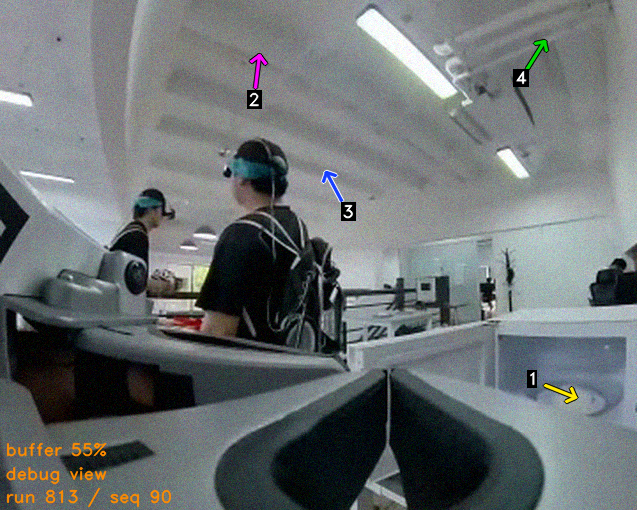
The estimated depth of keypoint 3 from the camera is 503 cm.
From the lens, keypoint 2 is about 245 cm away.
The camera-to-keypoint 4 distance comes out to 109 cm.
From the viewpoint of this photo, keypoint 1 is 37 cm away.
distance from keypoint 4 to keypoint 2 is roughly 266 cm
